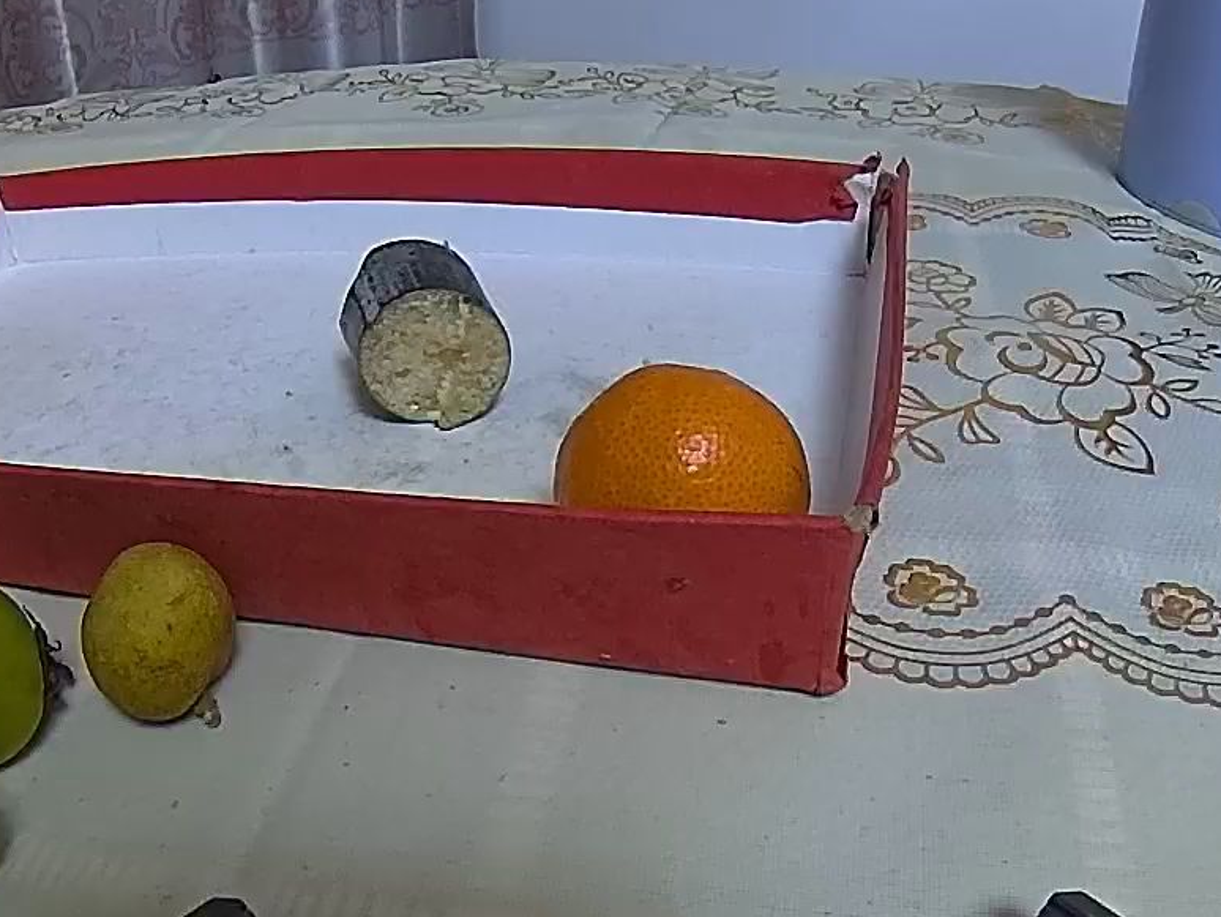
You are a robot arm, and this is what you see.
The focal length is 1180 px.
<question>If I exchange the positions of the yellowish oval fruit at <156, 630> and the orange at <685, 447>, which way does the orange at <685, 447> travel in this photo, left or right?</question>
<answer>left</answer>
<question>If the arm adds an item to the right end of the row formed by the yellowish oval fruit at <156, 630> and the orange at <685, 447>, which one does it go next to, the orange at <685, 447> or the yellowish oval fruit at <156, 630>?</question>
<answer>the orange</answer>
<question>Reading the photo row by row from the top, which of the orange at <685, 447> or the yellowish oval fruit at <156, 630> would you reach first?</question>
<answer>the orange</answer>
